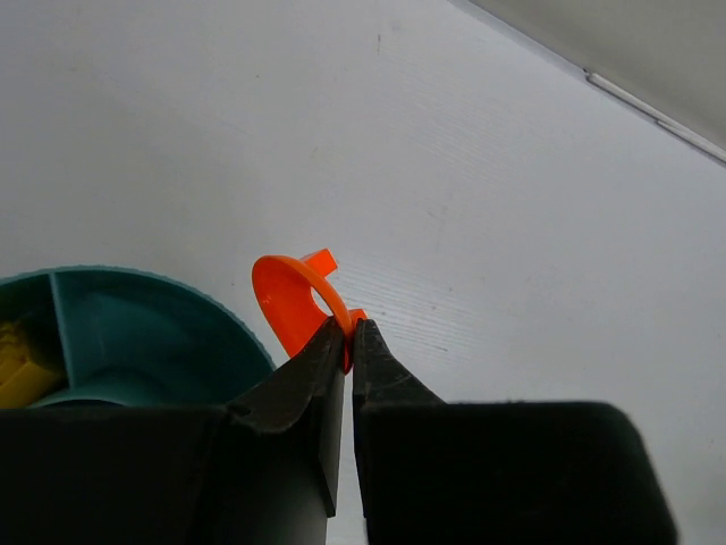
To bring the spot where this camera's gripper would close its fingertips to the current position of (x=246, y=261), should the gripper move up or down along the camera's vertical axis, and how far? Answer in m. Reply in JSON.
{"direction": "up", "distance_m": 0.027}

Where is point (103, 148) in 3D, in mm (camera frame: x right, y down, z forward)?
(-149, -74, 250)

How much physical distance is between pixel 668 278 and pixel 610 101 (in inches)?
7.02

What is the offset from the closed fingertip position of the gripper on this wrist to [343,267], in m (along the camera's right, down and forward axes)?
(-0.010, -0.024, 0.148)

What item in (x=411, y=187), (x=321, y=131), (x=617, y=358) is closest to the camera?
(x=321, y=131)

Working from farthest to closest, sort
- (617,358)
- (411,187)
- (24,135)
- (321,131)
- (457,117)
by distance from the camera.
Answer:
(617,358) > (457,117) > (411,187) > (321,131) > (24,135)

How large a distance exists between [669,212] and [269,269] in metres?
0.438

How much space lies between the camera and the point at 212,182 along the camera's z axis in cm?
27.1

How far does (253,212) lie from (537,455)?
26.7 cm

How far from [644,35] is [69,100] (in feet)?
1.455

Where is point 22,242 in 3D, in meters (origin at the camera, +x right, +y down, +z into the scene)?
(-0.181, -0.019, 0.231)

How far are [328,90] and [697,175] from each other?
40.1 centimetres

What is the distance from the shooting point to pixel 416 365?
31.1 centimetres

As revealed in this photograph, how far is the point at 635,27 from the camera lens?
374 millimetres

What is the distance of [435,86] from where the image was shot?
1.121ft

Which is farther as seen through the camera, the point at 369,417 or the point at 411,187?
the point at 411,187

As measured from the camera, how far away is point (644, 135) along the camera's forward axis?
432mm

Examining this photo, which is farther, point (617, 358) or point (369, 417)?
point (617, 358)

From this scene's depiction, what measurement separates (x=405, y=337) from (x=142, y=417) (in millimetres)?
282

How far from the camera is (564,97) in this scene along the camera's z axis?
1.293ft

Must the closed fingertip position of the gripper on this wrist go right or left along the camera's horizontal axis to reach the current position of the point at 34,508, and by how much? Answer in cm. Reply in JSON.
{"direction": "left", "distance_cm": 1.6}

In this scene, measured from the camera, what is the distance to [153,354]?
9.26 inches

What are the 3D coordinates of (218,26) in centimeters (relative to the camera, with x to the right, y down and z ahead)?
(-9.5, -16.2, 28.2)

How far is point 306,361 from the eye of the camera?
10.2 cm

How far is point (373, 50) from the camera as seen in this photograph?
324mm

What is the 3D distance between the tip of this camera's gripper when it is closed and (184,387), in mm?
133

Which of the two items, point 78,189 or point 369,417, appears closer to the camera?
point 369,417
